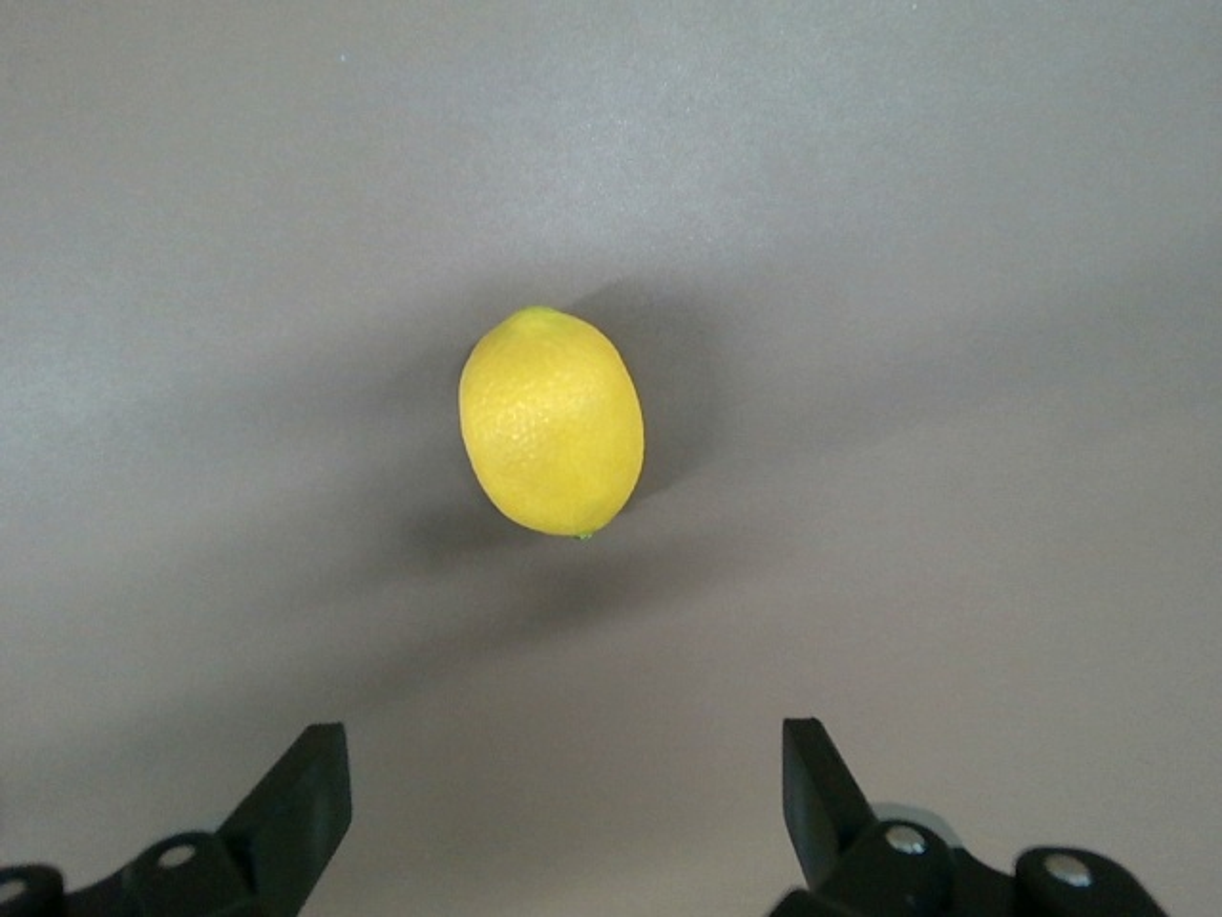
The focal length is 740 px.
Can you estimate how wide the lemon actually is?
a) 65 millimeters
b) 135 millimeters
a
